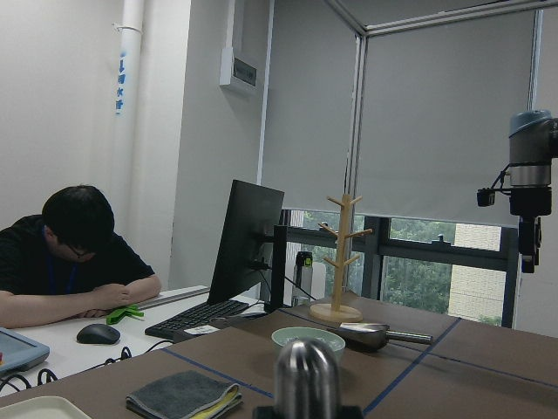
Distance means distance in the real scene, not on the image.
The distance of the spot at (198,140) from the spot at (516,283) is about 2.1m.
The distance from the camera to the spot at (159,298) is 1.6m.
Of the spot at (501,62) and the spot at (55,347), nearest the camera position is the spot at (55,347).
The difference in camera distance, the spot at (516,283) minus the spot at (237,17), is -0.4m.
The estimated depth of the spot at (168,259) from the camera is 2.4m.
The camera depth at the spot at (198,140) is 2.5m.
